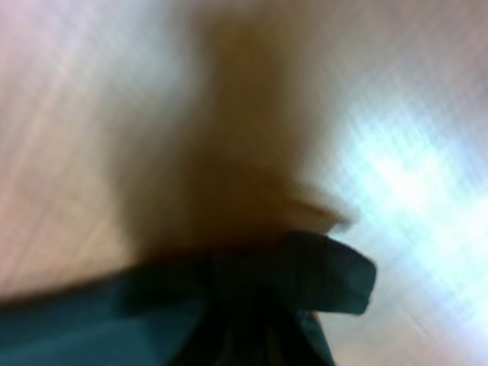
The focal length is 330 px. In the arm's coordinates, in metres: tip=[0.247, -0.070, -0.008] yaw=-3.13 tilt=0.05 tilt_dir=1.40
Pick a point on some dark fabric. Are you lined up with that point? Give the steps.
Dark fabric: pixel (214, 309)
Where the gripper would land: (247, 294)
Offset right in the image ≈ -0.008 m
Offset up in the image ≈ 0.013 m (as if seen from straight overhead; perspective puts the point's pixel below the landing spot)
Image right, in the arm's axes = (cos(yaw), sin(yaw)) = (cos(-3.13), sin(-3.13)) = (-1.000, -0.012)
Image up, in the arm's axes = (-sin(yaw), cos(yaw)) = (0.012, -1.000)
Move = offset right × image right + offset up × image up = -0.008 × (-1.000, -0.012) + 0.013 × (0.012, -1.000) = (0.008, -0.013) m
Target = tip + move = (0.247, -0.070) + (0.008, -0.013) = (0.255, -0.083) m
Distance to move = √(0.008² + (-0.013)²) = 0.015 m
Lined up (within 0.02 m)? 0.015 < 0.02, so yes
